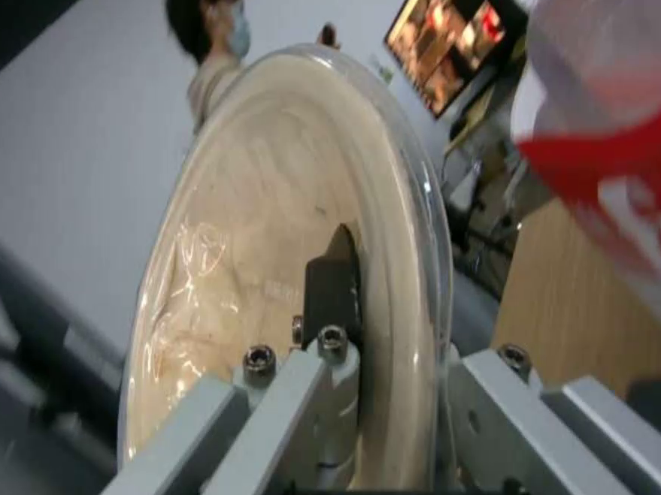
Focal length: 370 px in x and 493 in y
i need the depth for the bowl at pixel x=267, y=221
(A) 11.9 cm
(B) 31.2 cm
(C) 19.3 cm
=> C
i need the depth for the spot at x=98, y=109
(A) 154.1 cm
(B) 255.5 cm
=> B
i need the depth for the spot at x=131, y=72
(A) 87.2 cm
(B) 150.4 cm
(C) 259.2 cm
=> C
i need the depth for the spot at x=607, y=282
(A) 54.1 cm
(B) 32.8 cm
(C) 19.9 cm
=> A
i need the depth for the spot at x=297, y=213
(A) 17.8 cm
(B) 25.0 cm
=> A
